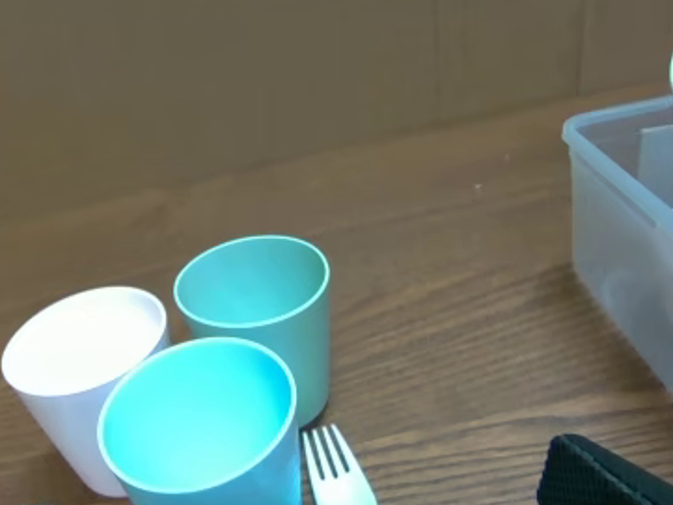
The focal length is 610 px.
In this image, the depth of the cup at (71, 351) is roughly 300 millimetres.
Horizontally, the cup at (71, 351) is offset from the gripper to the left.
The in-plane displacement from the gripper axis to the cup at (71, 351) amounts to 88 millimetres to the left and 109 millimetres down.
